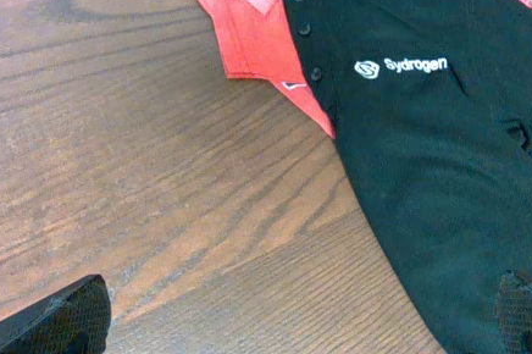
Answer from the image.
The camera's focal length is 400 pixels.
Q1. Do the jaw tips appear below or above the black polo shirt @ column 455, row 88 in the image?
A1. The jaw tips appear below the black polo shirt @ column 455, row 88 in the image.

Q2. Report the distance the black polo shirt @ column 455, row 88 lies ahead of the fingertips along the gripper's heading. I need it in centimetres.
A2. About 28.0 centimetres, forward only.

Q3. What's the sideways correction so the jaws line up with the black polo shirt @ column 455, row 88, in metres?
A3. Close to 0.139 metres right.

